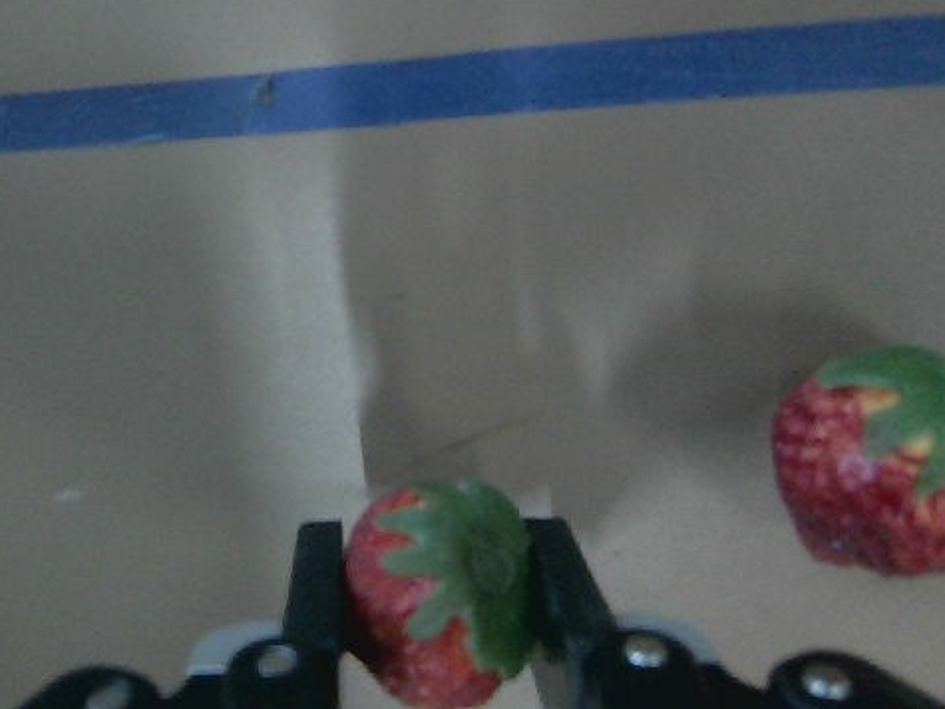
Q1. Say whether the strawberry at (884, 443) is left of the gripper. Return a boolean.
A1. False

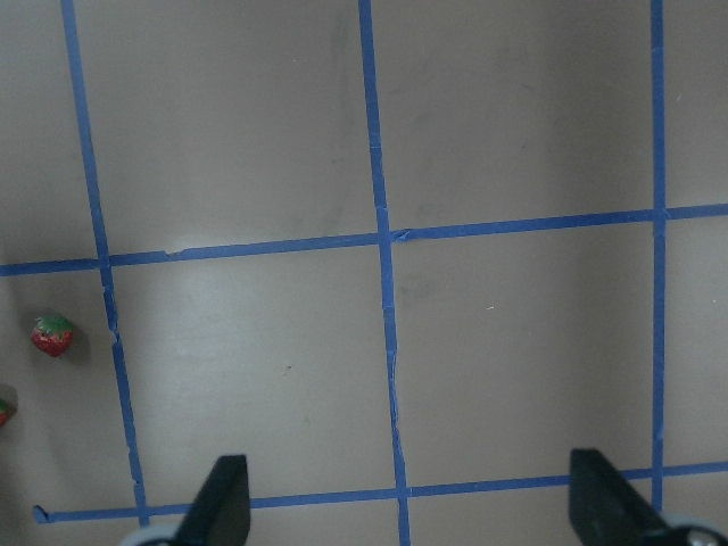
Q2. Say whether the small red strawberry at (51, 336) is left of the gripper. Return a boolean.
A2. True

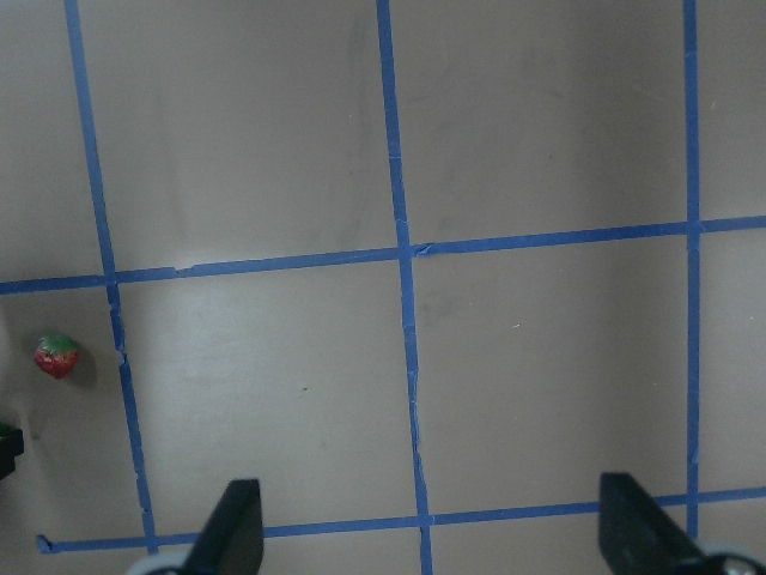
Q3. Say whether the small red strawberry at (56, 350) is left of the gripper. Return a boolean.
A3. True

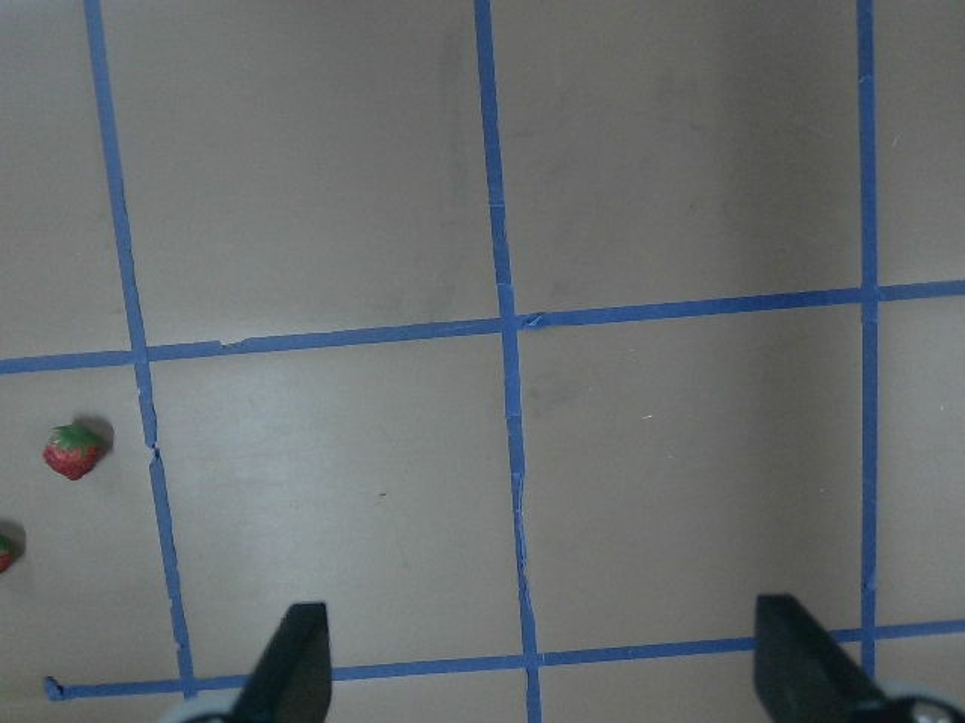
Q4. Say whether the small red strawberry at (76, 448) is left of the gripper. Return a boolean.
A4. True

